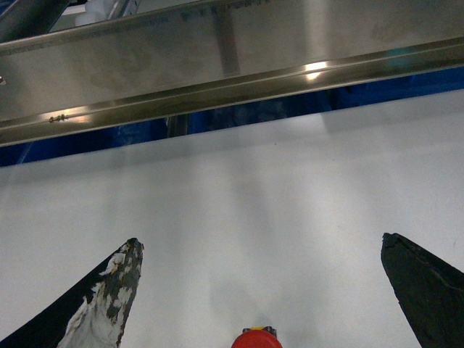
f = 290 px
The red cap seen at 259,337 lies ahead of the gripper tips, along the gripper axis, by 3.6 cm.
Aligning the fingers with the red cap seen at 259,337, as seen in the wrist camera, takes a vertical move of 11.7 cm down.
